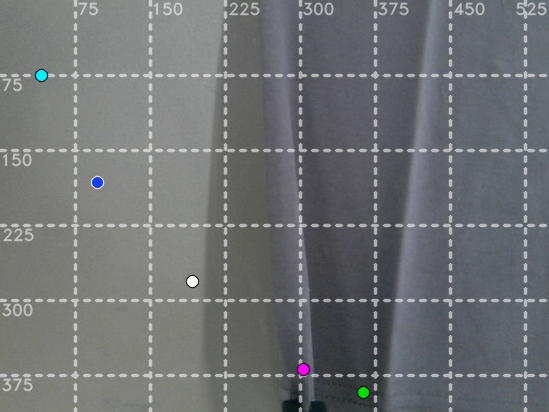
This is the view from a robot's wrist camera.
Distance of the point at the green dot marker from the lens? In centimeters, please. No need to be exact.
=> 19cm.
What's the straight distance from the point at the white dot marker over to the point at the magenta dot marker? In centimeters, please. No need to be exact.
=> 6cm.
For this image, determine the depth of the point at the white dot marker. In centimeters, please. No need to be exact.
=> 19cm.
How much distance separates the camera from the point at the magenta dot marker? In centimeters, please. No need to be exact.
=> 17cm.
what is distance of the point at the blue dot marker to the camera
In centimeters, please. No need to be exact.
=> 18cm.
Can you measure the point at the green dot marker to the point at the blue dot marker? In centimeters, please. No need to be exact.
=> 16cm.
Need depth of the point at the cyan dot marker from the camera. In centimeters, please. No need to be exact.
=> 18cm.
